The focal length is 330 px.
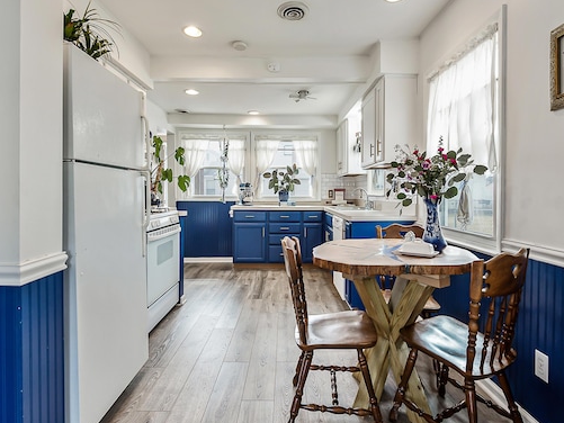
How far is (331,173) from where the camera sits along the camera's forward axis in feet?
19.0

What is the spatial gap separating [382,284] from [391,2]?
2.02 metres

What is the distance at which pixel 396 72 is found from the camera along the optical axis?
2928mm

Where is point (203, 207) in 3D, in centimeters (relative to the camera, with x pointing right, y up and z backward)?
(-132, 7, -570)

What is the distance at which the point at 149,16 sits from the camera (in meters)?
2.54

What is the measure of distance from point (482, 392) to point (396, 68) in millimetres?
2544

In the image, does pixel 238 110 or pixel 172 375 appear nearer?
pixel 172 375

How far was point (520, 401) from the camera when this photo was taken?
164 centimetres

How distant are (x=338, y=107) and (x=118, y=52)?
3212 millimetres

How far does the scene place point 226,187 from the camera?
5783mm

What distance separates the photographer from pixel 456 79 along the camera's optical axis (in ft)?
7.42

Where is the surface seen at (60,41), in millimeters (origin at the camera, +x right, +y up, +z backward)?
(-872, 674, -1328)

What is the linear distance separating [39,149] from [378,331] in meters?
1.75

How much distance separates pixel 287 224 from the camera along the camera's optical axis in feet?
16.6

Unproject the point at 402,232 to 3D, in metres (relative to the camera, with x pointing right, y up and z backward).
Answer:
(0.92, -0.16, -2.52)

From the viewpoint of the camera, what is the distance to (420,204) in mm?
2978

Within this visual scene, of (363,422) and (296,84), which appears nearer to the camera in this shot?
(363,422)

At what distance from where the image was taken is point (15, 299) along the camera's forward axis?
1185mm

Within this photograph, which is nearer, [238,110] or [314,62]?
[314,62]

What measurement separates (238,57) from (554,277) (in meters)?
3.02

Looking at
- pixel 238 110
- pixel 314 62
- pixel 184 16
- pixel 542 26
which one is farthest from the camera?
pixel 238 110

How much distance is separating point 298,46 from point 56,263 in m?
2.64

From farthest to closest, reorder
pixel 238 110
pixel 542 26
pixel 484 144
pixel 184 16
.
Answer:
pixel 238 110 → pixel 184 16 → pixel 484 144 → pixel 542 26
